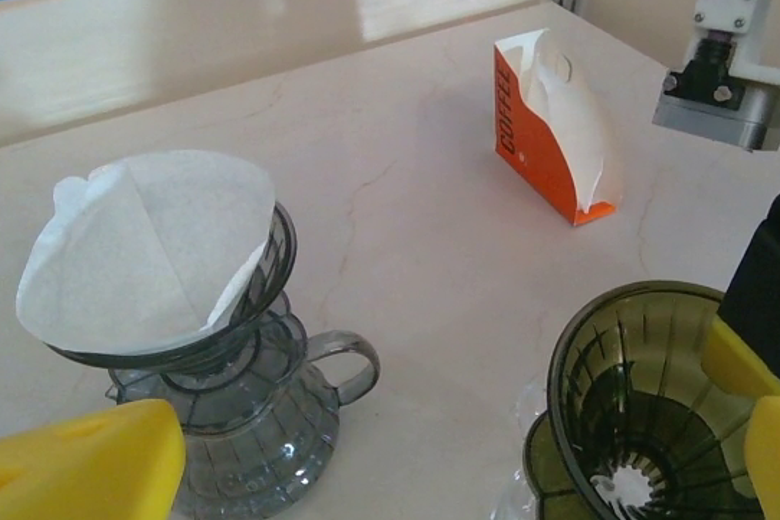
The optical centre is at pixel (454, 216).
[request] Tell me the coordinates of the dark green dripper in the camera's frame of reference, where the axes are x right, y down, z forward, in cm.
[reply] (8.7, 8.2, 24.0)
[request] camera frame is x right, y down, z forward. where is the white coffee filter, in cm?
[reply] (-14.3, 1.5, 26.0)
